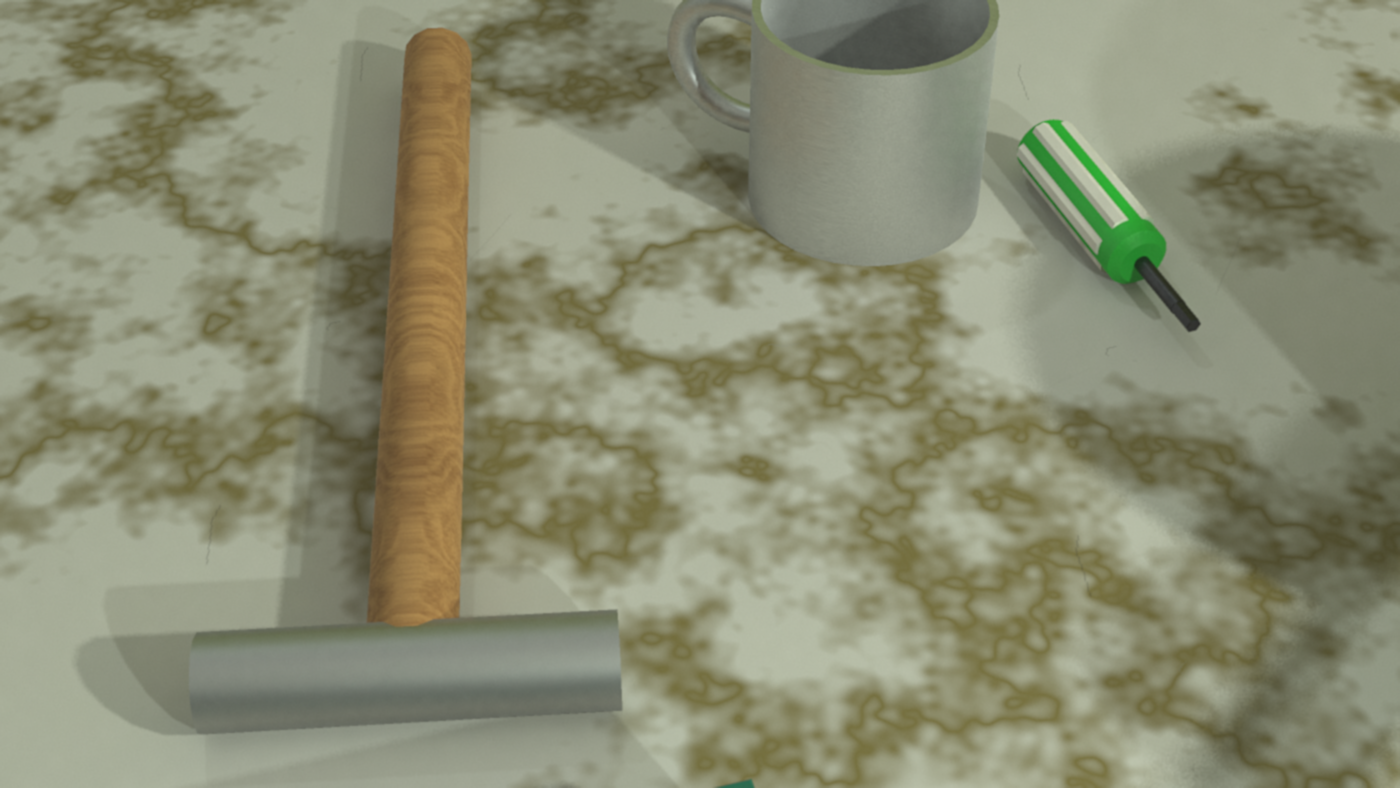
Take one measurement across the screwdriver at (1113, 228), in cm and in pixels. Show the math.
Physical span ≈ 2.3 cm
Endpoints: (1086, 250), (1141, 206)
Span in the image = sqrt((1141 - 1086)^2 + (250 - 206)^2) = 70 px
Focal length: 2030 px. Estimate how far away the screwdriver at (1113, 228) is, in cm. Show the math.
Distance from the camera = focal length * physical span / span in the image = 2030 * 2.3 / 70 = 66.7 cm
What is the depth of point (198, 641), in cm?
52.4
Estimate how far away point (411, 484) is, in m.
0.569
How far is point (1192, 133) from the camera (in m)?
0.742
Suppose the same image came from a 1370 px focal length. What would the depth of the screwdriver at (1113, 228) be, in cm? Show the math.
Distance from the camera = focal length * physical span / span in the image = 1370 * 2.3 / 70 = 45.0 cm
